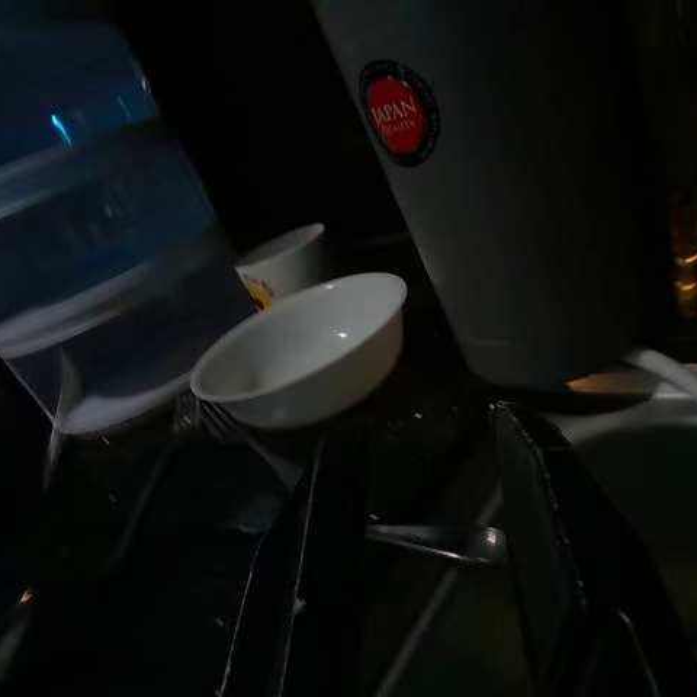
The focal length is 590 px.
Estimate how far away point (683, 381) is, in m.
0.29
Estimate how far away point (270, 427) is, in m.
0.37
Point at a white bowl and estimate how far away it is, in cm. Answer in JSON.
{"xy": [289, 388], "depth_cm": 33.8}
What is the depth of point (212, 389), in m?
0.39
